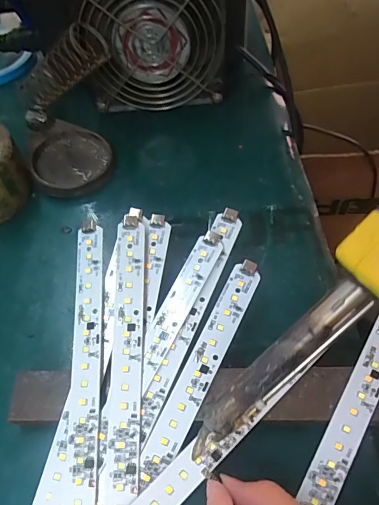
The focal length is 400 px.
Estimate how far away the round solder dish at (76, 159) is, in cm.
33.6
